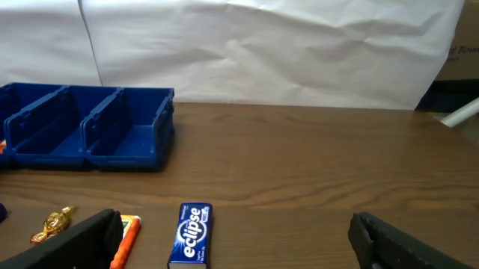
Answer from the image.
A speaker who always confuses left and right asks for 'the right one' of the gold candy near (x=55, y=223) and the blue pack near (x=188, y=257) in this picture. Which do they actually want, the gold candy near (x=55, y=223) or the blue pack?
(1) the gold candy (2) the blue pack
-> 1
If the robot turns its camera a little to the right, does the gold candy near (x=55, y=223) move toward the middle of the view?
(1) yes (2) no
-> 2
